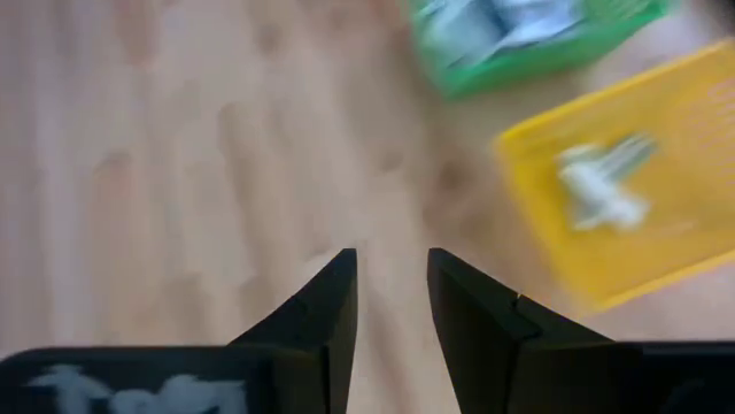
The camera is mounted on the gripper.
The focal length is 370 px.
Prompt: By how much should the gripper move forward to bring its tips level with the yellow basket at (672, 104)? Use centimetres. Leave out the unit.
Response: 16.9

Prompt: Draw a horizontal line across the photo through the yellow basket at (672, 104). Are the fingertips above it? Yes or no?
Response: No.

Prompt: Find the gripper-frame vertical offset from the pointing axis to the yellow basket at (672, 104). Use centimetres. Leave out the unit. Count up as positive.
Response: 3.3

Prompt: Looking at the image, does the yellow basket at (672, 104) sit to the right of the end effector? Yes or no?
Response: Yes.

